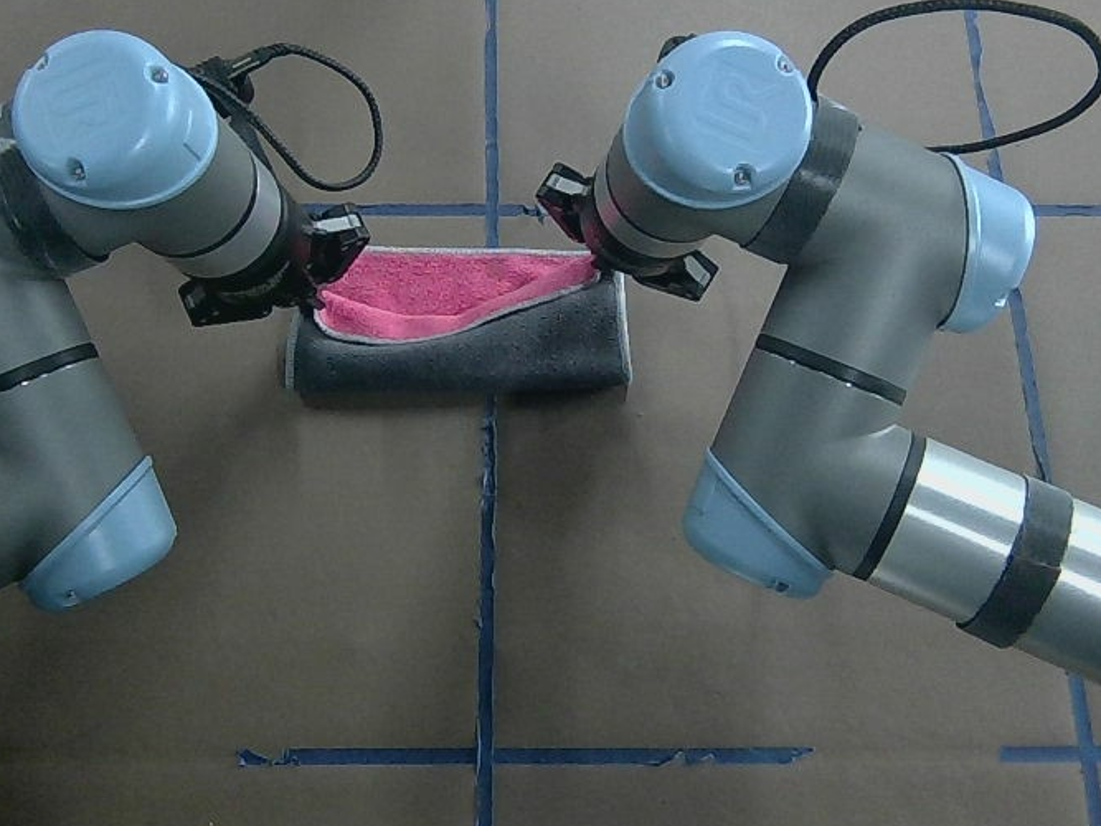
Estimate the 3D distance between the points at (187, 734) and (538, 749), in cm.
23.2
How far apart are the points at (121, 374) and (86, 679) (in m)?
0.22
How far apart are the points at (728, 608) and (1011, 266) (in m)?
0.35
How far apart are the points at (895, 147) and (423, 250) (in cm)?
43.3
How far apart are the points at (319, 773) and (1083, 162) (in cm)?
73.6
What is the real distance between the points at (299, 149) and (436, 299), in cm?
17.7
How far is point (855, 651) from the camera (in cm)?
78.7
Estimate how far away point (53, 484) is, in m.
0.52
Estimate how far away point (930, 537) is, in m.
0.52
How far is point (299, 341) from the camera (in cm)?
83.7
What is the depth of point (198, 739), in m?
0.76
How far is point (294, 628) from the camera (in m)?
0.79
